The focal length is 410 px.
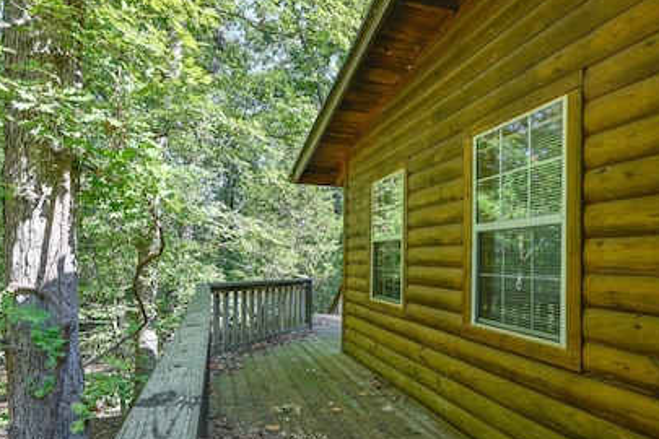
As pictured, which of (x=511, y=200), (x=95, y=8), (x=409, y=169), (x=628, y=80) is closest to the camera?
(x=628, y=80)

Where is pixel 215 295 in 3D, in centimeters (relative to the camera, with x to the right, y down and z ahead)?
(-178, 121, 635)

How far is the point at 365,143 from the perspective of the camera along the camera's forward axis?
611cm

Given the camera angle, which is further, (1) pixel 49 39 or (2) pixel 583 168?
(1) pixel 49 39

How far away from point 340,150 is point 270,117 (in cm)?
348

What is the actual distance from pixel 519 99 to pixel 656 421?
207cm

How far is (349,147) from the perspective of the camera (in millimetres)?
6773

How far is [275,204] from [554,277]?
14.2 meters

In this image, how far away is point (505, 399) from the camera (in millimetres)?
2786

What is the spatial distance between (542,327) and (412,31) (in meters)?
3.15

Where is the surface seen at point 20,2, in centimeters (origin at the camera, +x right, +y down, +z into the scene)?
(-305, -213, 423)

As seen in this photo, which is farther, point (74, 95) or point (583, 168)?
point (74, 95)

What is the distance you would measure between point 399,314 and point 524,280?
203cm

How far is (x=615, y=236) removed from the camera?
2135 mm

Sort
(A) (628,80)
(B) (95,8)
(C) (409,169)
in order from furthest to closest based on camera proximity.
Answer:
1. (C) (409,169)
2. (B) (95,8)
3. (A) (628,80)

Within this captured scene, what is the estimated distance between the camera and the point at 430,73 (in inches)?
169

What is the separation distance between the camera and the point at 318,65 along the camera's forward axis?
12770 millimetres

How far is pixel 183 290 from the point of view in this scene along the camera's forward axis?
9.38 metres

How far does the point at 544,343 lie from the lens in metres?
2.50

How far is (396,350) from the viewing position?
15.1ft

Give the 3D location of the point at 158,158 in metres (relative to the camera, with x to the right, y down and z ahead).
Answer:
(-1.87, -0.65, 4.55)

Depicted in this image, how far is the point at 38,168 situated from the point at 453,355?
4405 mm

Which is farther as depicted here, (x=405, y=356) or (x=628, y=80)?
(x=405, y=356)
